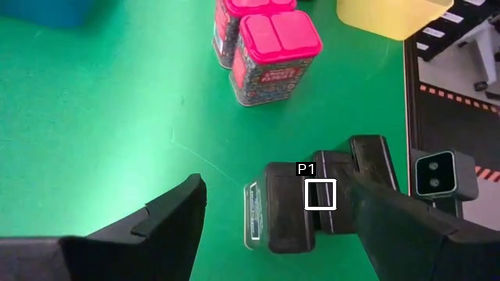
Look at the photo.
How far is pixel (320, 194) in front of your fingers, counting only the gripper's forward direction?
0.052 m
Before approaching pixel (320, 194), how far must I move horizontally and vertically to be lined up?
Right 0.036 m and down 0.036 m
